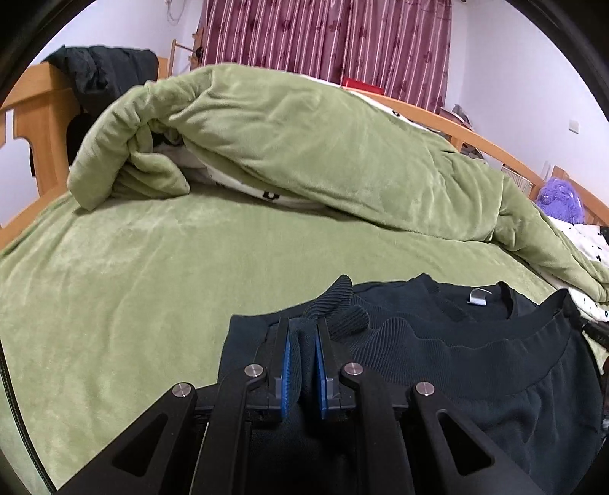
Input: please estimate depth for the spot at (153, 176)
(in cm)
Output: 33.6 centimeters
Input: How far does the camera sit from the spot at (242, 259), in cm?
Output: 25.2 centimeters
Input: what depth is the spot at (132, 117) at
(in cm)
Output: 23.9 centimeters
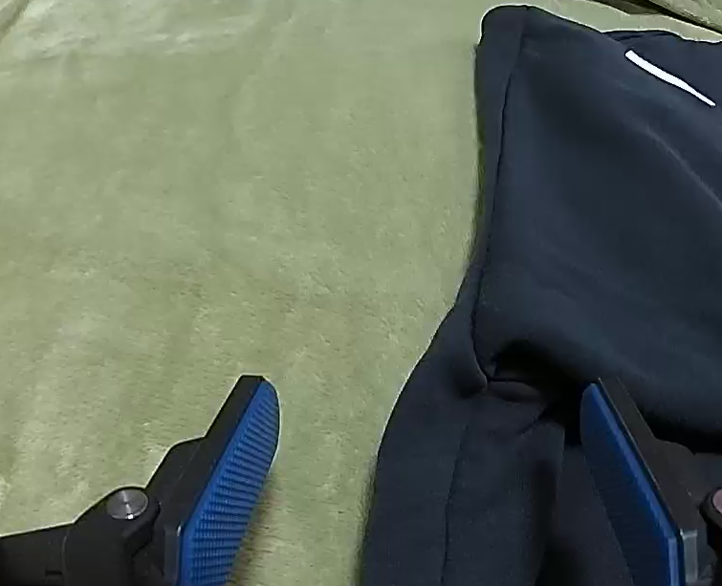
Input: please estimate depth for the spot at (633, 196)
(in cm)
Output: 19.7 centimeters
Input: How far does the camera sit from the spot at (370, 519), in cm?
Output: 13.1 centimeters
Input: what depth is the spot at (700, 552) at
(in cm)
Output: 6.5 centimeters
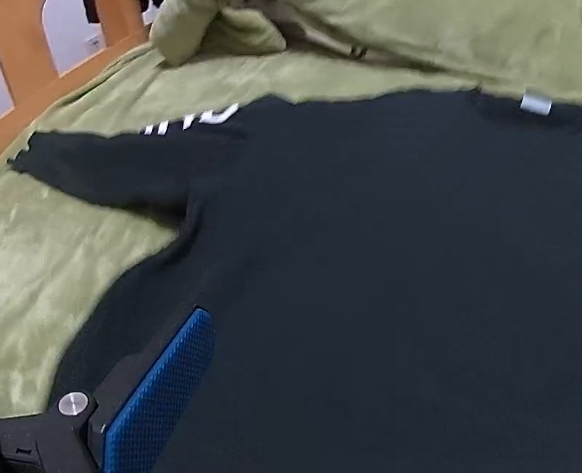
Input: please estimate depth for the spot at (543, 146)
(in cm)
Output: 40.5 centimeters
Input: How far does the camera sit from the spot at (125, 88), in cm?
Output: 76.6 centimeters
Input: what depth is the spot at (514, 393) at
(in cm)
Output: 23.8 centimeters
